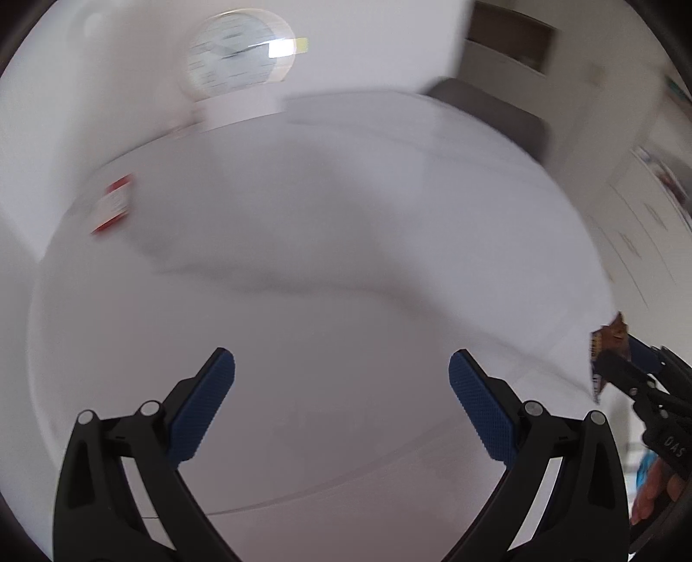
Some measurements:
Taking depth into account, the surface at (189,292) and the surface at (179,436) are 27 cm apart.
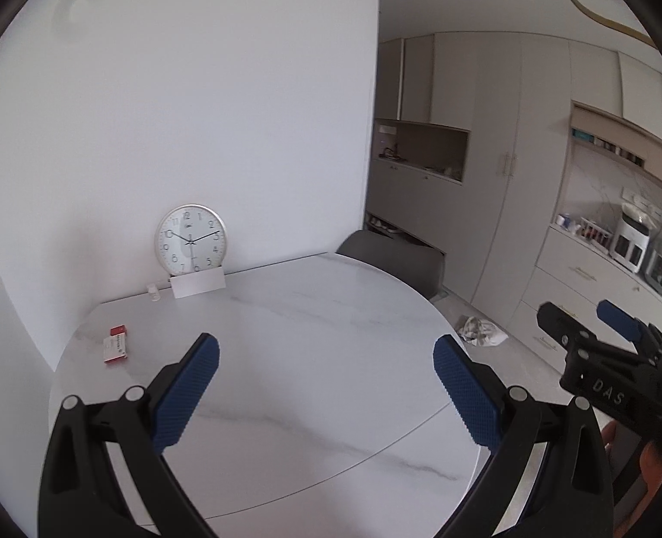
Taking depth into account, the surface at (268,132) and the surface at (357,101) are 39 cm apart.
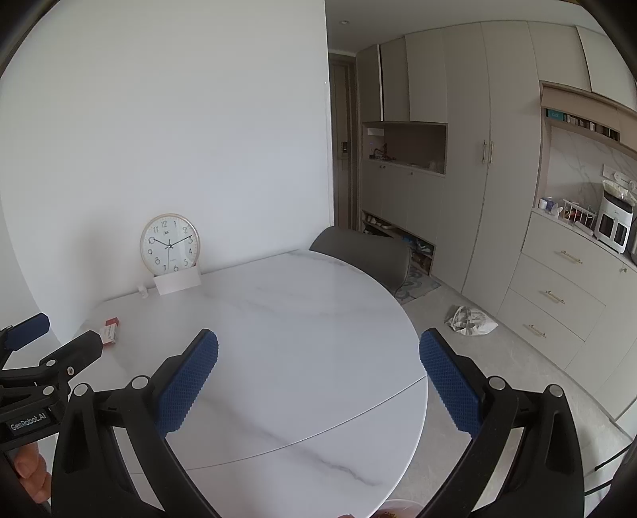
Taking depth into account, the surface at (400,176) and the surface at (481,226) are 98 cm apart.
